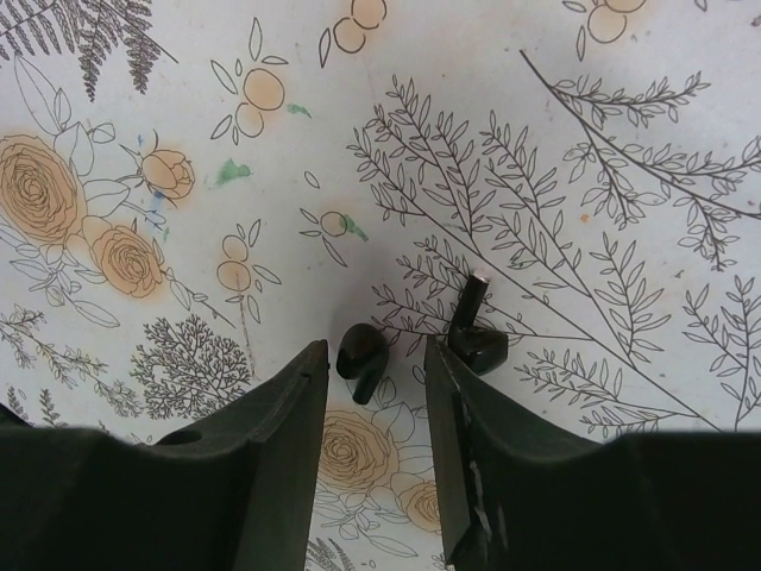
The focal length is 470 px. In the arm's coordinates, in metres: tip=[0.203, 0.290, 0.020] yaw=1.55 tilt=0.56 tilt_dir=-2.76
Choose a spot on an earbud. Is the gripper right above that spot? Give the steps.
Earbud: pixel (363, 351)
Going straight down, the gripper lands at: (377, 348)
Gap right in the picture ≈ -0.004 m
Gap up in the picture ≈ -0.001 m
Picture right, in the arm's axes = (cos(yaw), sin(yaw)) = (cos(1.55), sin(1.55)) = (0.021, 1.000)
Picture up, in the arm's axes = (-sin(yaw), cos(yaw)) = (-1.000, 0.021)
Move = gap right × picture right + gap up × picture up = -0.004 × (0.021, 1.000) + (-0.001) × (-1.000, 0.021) = (0.001, -0.004) m
Target = tip + move = (0.203, 0.290) + (0.001, -0.004) = (0.204, 0.286) m
Distance to move = √(0.001² + (-0.004)²) = 0.004 m
Lined up (within 0.02 m)? 0.004 < 0.02, so yes
